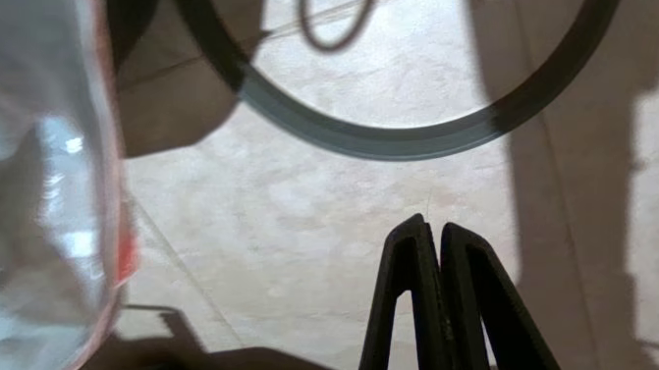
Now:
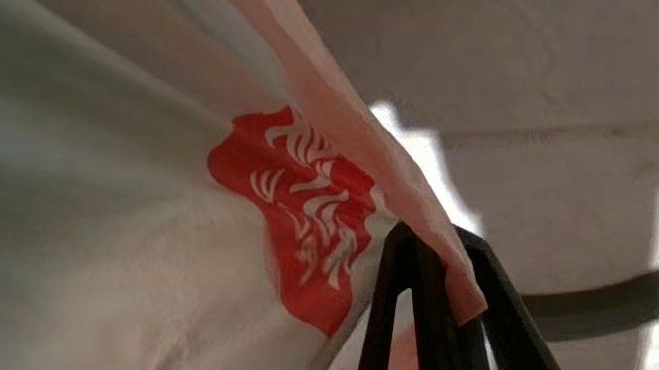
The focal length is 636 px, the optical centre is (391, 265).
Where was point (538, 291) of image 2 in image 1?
[447, 120]
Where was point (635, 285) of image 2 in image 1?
[517, 97]
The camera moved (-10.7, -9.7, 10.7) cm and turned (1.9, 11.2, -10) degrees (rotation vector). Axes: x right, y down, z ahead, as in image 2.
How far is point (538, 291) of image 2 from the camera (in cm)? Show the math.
Same point in image 1: (447, 120)
Lens distortion: small
Without the rotation = (447, 120) rotated by (-1.9, -11.2, 10) degrees = (345, 143)
Parallax in x = 345 - 538 = -193 px
Pixels from centre = 345 - 391 = -46 px
Depth = (focal length * move right - pixels from centre * move ahead) / parallax = (636 * (-10.7) - (-46) * 10.7) / (-193) = (-6805.2 - (-492.2)) / (-193) = -6313 / (-193) = 32.7 cm
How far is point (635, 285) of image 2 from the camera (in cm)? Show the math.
Same point in image 1: (517, 97)
Lens distortion: small
Without the rotation = (517, 97) rotated by (-1.9, -11.2, 10) degrees = (416, 136)
Parallax in x = 416 - 635 = -219 px
Pixels from centre = 416 - 391 = 25 px
Depth = (focal length * move right - pixels from centre * move ahead) / parallax = (636 * (-10.7) - 25 * 10.7) / (-219) = (-6805.2 - 267.5) / (-219) = -7072.7 / (-219) = 32.3 cm
